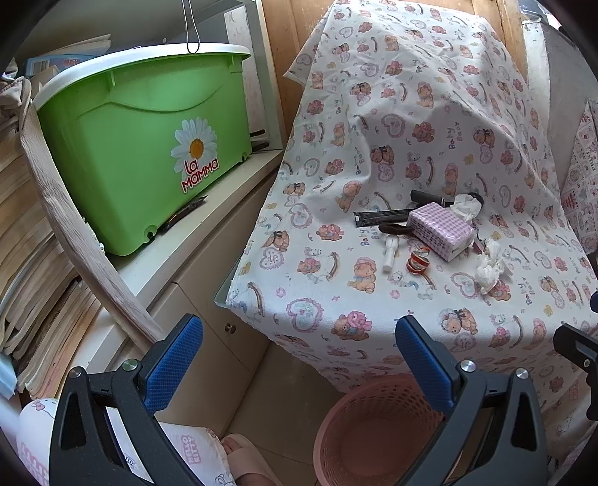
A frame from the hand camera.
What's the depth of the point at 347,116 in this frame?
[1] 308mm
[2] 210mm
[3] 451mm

[1]

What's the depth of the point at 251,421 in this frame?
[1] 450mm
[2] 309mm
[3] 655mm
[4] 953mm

[1]

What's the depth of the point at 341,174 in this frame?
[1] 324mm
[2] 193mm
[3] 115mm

[1]

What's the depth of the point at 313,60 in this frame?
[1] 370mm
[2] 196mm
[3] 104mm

[1]

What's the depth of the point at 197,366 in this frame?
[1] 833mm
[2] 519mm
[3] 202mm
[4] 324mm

[4]

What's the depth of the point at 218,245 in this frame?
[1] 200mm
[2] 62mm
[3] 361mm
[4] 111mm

[3]

